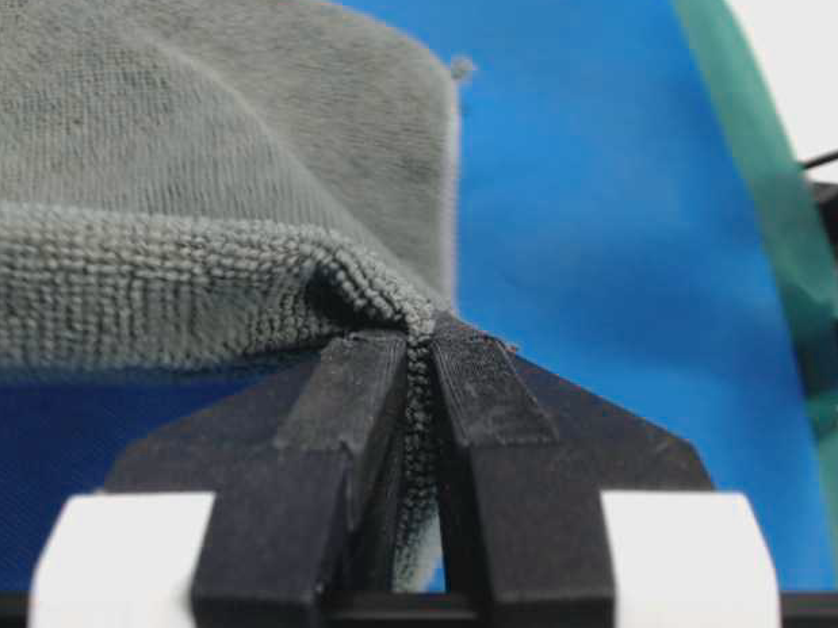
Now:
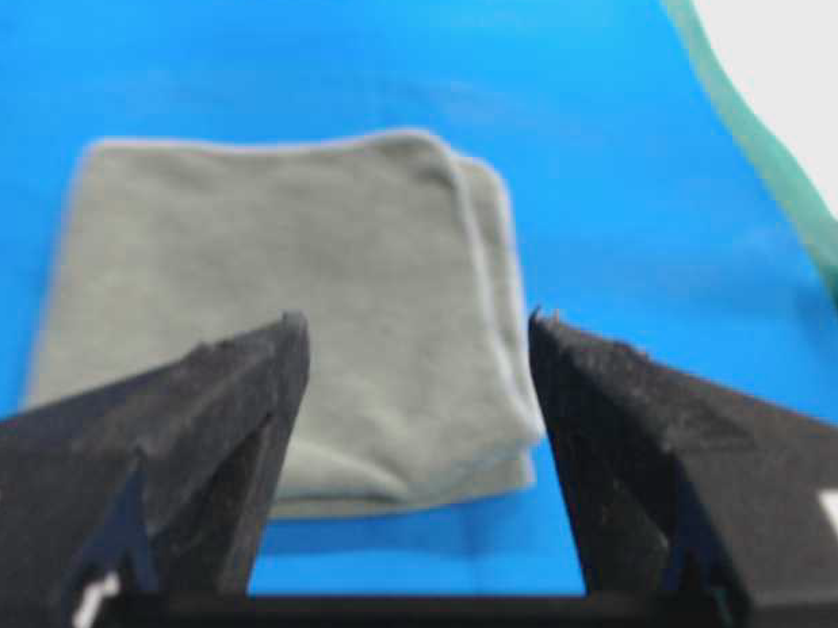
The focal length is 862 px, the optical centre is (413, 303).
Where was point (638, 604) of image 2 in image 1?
on the gripper
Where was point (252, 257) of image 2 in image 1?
out of view
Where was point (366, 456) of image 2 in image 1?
out of view
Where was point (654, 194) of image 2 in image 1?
[513, 108]
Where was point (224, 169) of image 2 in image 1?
out of view
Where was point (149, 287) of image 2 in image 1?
out of view
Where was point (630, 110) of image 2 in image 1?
out of view
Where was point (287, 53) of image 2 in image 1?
out of view
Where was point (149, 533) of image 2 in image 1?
on the gripper
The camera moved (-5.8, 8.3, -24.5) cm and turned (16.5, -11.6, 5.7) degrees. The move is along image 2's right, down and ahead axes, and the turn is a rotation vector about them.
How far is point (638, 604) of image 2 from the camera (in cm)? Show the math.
Match in image 1: it moves with the camera, so can't triangulate
Depth ≈ 8.8 cm
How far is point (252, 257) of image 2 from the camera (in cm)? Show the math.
Match in image 1: out of view, so can't triangulate
Depth ≈ 47.4 cm
